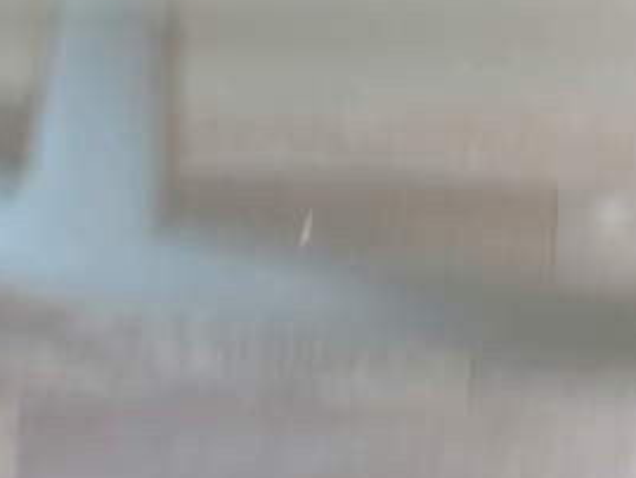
> what depth is the surface at (492, 476) at
88.6 centimetres.
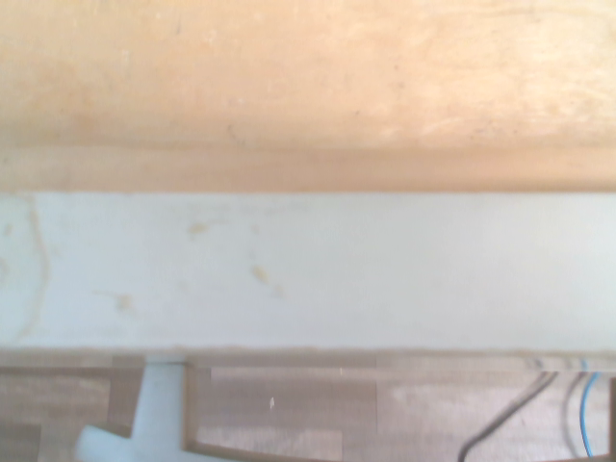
> what depth is the surface at (392, 418) at
86.4 centimetres.
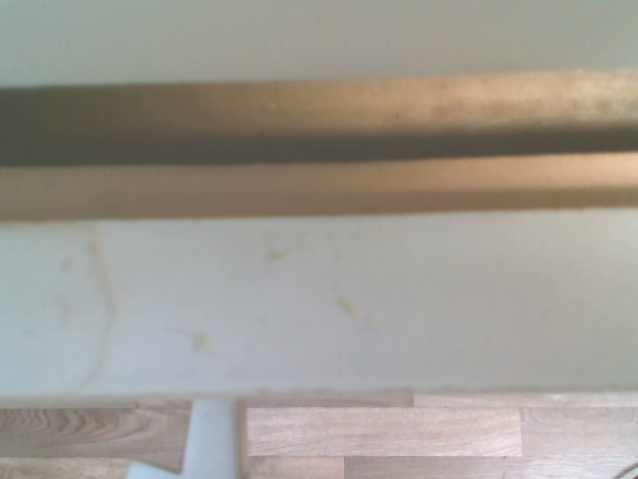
> what depth is the surface at (605, 422) at
85.7 centimetres.
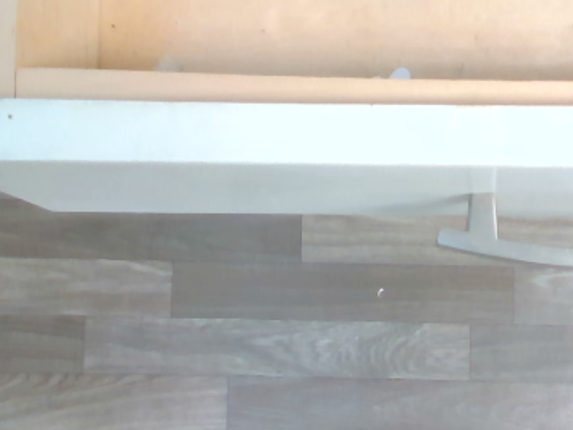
> what depth is the surface at (333, 367) at
112.7 centimetres.
